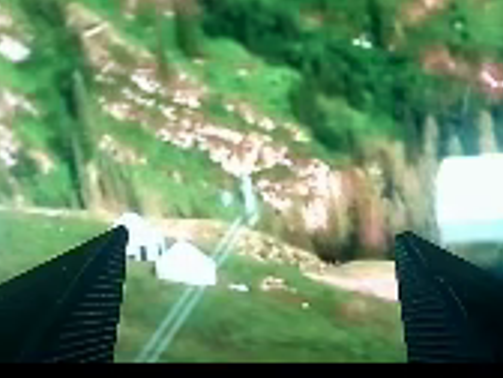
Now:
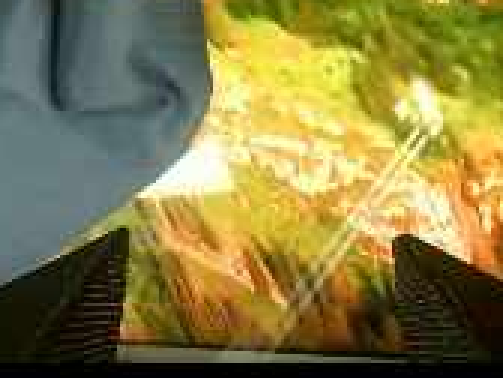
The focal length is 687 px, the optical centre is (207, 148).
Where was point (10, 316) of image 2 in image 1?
on the gripper
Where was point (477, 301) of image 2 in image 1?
on the gripper
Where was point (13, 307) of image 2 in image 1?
on the gripper
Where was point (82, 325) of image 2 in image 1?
on the gripper
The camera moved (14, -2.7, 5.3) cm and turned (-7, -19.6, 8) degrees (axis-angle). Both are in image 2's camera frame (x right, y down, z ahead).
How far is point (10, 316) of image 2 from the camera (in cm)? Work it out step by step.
Match in image 1: it moves with the camera, so can't triangulate
Depth ~ 11.4 cm
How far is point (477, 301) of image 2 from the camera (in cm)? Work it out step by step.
Match in image 1: it moves with the camera, so can't triangulate
Depth ~ 12.2 cm
